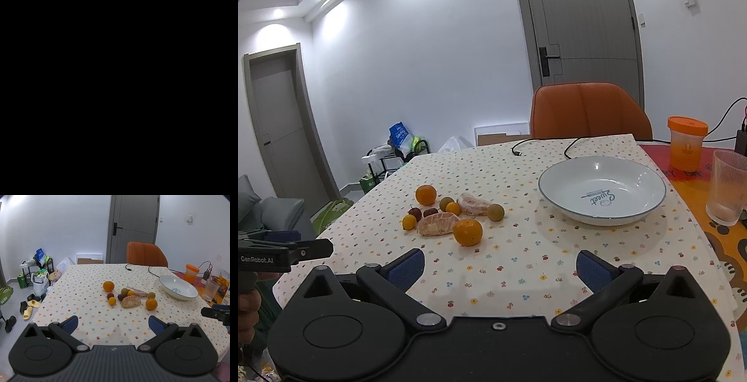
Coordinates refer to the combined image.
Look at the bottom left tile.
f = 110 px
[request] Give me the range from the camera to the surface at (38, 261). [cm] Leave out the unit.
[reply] 148.9
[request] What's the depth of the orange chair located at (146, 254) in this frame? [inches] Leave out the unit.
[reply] 35.0
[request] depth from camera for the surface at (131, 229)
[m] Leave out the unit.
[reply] 1.617
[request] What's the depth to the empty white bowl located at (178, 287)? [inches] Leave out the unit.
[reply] 18.6
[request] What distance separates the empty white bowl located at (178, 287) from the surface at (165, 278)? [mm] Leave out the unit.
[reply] 82
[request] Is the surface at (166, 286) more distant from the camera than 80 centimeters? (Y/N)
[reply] N
